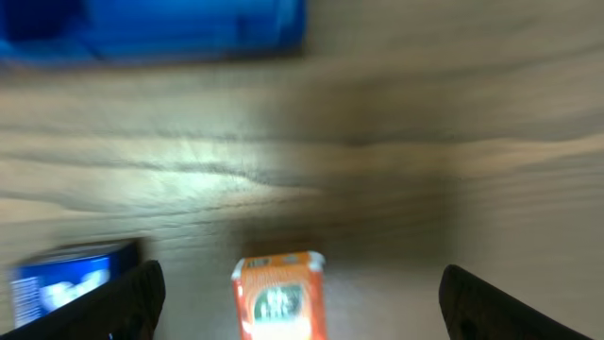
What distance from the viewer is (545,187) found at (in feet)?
0.49

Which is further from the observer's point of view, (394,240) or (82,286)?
(394,240)

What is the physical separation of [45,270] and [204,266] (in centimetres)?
6.3

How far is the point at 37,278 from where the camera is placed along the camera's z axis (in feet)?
0.41

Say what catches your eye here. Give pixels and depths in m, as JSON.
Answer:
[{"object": "blue candy bar", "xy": [71, 283], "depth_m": 0.123}]

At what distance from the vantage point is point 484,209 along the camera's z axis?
149 mm

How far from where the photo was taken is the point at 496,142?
148 mm

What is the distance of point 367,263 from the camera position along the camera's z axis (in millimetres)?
147

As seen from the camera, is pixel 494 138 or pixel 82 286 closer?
pixel 82 286

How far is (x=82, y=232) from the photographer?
0.457 ft

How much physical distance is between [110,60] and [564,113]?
0.22 meters

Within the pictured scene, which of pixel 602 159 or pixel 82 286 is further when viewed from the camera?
pixel 602 159

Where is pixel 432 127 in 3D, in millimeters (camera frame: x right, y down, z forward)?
(66, -21, 145)

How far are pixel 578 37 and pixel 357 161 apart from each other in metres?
0.12

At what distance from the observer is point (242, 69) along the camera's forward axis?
0.457 ft

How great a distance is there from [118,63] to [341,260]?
136mm

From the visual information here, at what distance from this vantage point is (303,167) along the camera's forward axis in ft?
0.47

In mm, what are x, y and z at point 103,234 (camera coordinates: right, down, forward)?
(-88, 29, 140)
